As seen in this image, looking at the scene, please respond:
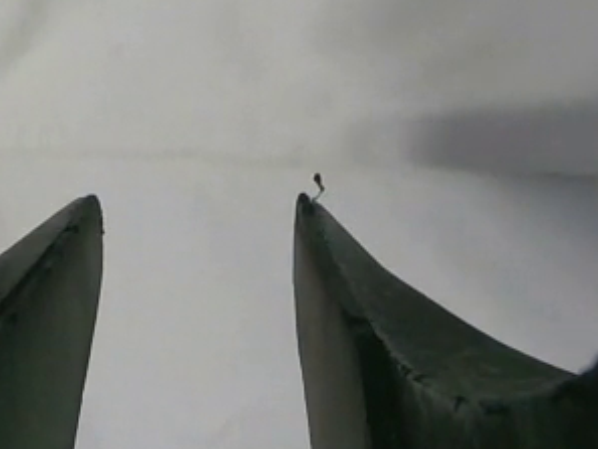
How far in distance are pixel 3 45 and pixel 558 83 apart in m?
0.194

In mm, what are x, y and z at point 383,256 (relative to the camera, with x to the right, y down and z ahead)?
(19, 7, 184)

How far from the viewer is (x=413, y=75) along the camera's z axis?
6.27 inches

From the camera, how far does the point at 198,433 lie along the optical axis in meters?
0.272

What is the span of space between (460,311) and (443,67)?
5.3cm

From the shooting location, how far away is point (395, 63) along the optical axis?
0.529 ft

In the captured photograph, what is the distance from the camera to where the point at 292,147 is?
0.191 m

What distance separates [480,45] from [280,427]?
134mm

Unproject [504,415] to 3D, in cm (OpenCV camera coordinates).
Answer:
(1.1, 1.0, 4.6)

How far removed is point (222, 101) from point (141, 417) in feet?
0.480

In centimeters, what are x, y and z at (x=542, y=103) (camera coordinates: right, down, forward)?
(4.3, -2.2, 14.3)

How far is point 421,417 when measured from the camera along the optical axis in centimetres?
5.4

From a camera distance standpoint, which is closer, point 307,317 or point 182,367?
point 307,317

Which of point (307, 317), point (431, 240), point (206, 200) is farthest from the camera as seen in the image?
point (206, 200)

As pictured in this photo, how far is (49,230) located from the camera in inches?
4.88

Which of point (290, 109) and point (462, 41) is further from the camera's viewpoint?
point (290, 109)

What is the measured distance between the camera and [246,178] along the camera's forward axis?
0.676 feet

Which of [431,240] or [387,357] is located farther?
[431,240]

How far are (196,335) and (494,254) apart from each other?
0.116 metres

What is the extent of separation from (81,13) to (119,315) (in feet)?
0.359

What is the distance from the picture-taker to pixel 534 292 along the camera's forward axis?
161 millimetres

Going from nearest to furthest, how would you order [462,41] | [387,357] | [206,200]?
[387,357], [462,41], [206,200]

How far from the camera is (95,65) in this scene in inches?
9.23
